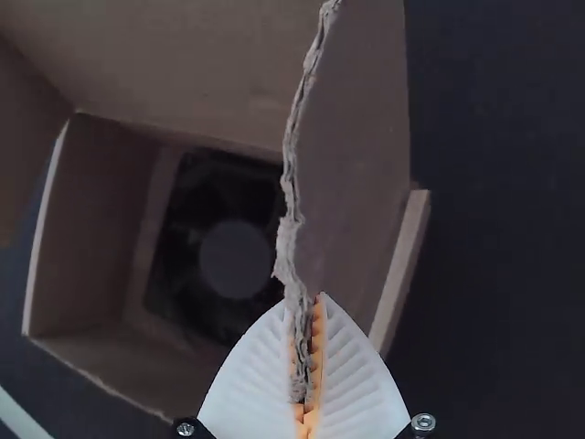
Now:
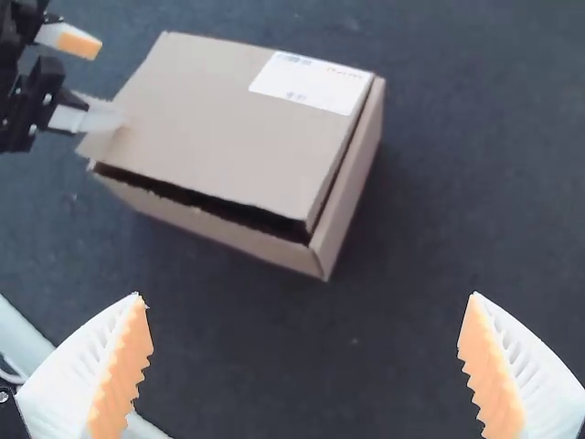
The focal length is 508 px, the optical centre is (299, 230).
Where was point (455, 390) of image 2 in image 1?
out of view
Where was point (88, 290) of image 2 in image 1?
[87, 406]
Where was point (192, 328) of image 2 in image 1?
out of view
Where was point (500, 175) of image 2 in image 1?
out of view
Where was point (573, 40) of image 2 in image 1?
out of view
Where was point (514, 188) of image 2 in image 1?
out of view
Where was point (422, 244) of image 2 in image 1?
[490, 368]
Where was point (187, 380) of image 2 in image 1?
out of view
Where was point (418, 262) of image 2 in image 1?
[482, 392]
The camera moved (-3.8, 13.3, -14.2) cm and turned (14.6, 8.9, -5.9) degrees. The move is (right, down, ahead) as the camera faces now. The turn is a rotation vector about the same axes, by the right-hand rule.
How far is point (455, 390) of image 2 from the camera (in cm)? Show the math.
In image 1: out of view, so can't triangulate
Depth ≈ 33.5 cm
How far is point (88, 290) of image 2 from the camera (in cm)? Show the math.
In image 1: (87, 406)
Lens distortion: too large to triangulate
Depth ≈ 39.2 cm
